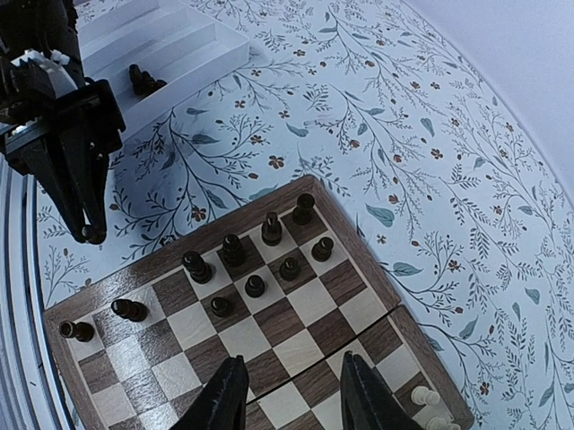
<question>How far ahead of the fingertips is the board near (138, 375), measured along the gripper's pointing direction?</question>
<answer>In the gripper's forward direction, the gap from the tips to the board near (138, 375) measures 60 mm.</answer>
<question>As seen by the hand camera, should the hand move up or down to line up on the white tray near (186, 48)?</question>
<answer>Seen from the hand camera, aiming at the white tray calls for a shift up.</answer>
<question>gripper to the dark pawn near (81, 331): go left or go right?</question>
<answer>With the gripper as reference, the dark pawn near (81, 331) sits to the left.</answer>
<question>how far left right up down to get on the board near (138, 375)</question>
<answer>The horizontal and vertical correction to target the board near (138, 375) is 117 mm to the left and 109 mm down.</answer>
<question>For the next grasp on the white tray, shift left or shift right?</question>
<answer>For alignment with the white tray, the direction of travel is left.</answer>
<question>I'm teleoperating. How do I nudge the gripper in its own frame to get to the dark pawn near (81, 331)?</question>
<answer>The fingertips will meet the dark pawn near (81, 331) after a gripper-frame move of 163 mm to the left, 77 mm down and 69 mm forward.</answer>
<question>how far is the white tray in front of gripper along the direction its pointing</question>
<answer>The gripper's remaining advance to be level with the white tray is 368 mm.</answer>
